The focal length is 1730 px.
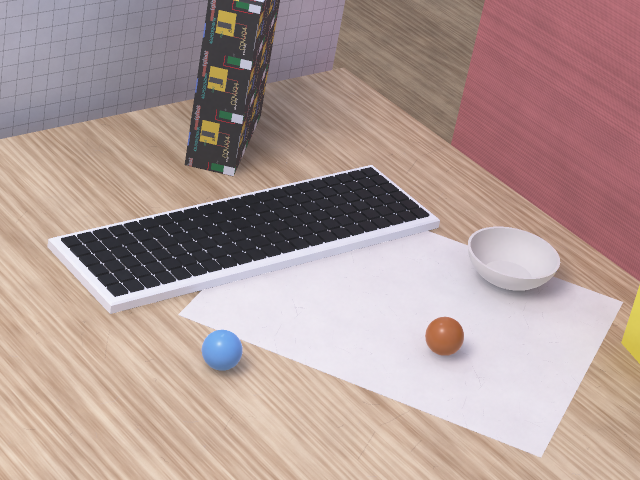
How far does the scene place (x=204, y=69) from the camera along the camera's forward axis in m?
1.94

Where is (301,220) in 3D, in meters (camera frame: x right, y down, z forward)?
(-0.020, -0.022, 1.919)

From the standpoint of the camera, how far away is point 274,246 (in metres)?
1.86

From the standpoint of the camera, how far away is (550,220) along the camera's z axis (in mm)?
2043

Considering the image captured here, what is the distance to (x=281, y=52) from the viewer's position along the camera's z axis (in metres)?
2.26

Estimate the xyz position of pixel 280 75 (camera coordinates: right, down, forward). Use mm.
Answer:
(-52, -216, 2277)

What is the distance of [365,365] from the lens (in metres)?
1.74

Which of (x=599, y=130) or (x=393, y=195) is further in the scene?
(x=599, y=130)

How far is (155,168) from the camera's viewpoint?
1.99 meters

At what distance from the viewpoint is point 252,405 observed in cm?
165.2

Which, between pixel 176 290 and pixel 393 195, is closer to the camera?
pixel 176 290

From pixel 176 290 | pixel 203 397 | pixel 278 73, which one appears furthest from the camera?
pixel 278 73

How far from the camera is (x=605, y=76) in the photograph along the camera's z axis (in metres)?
2.27

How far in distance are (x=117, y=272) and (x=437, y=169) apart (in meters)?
0.49

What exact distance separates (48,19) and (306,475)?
69.1cm

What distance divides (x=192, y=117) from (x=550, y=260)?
43.6 centimetres

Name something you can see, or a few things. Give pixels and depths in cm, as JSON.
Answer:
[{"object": "bowl", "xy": [512, 258], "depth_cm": 194.2}, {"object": "keyboard", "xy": [239, 237], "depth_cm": 186.7}]

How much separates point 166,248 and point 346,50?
7.215ft
